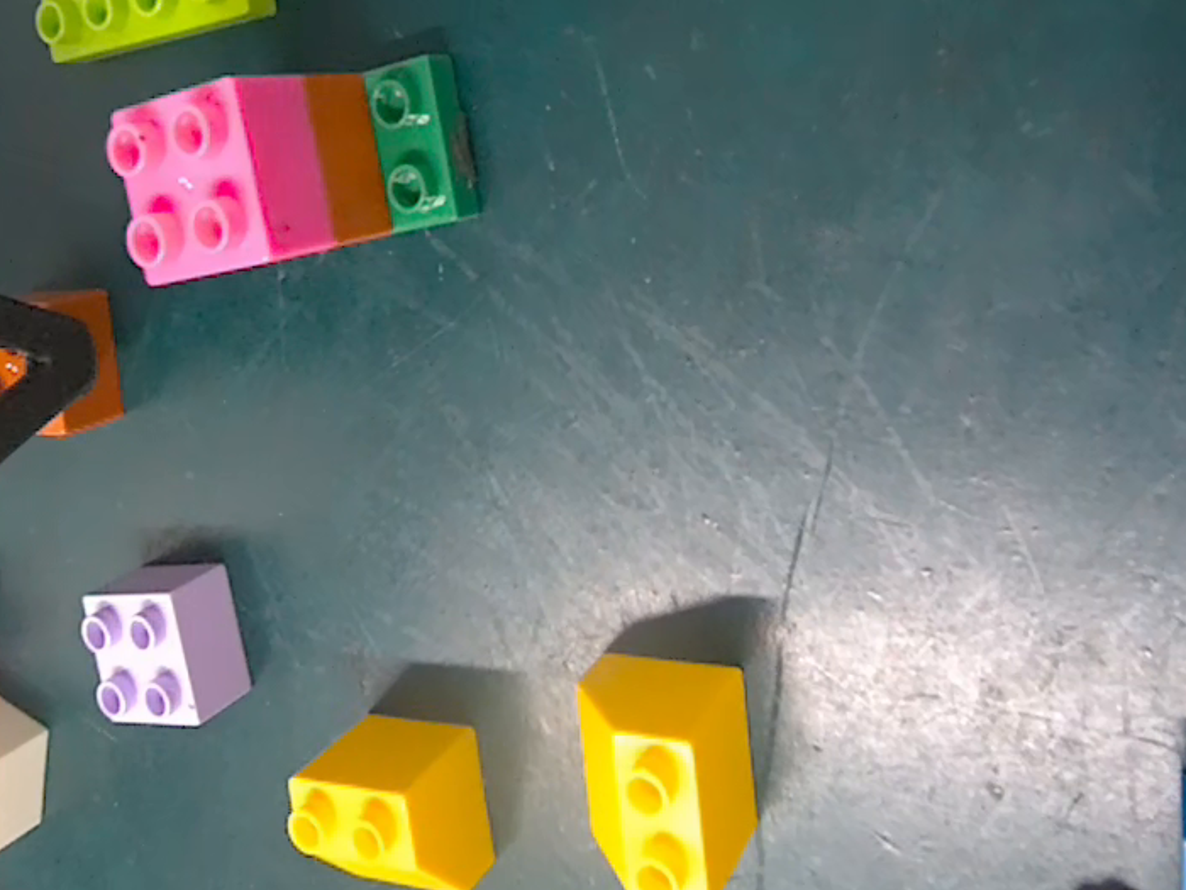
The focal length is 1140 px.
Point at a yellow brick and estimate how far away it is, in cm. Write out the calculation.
Pixel: (385, 806)
Edge pixels: (288, 791), (486, 814)
Size in the image = √((486 − 288)² + (814 − 791)²) = 199 px
Physical size ≈ 4.4 cm
Depth = focal length × physical size ÷ size in the image = 1140 × 4.4 ÷ 199 = 25.2 cm
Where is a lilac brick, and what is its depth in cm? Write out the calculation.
Pixel: (160, 621)
Edge pixels: (97, 663), (237, 631)
Size in the image = √((237 − 97)² + (663 − 631)²) = 144 px
Physical size ≈ 3.6 cm
Depth = focal length × physical size ÷ size in the image = 1140 × 3.6 ÷ 144 = 28.5 cm
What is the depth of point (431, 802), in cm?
24.6
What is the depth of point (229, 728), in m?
0.300
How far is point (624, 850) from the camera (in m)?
0.212
